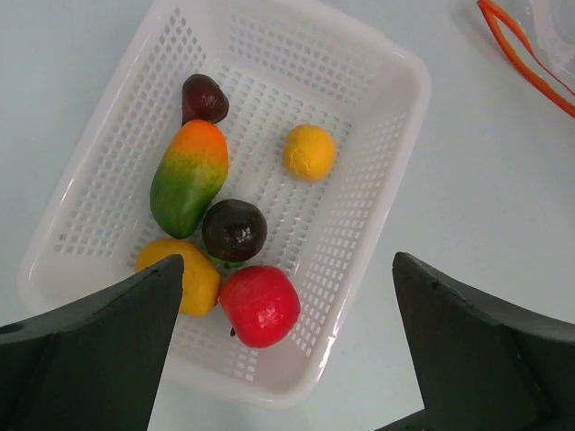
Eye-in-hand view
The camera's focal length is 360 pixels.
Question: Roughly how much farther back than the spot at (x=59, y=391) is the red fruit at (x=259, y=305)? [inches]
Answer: 10.0 inches

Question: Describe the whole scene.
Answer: A white plastic basket holding several pieces of fruit in different colours sits on a pale surface. Two dark gripper fingers reach in from the lower corners, and a strip of orange with some clear material shows at the top right.

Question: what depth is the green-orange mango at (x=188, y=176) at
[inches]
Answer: 13.6 inches

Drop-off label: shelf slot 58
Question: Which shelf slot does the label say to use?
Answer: slot 58

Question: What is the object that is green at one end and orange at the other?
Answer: a mango

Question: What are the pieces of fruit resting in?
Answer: a white basket

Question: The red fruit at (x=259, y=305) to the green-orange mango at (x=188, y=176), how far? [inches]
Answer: 5.5 inches

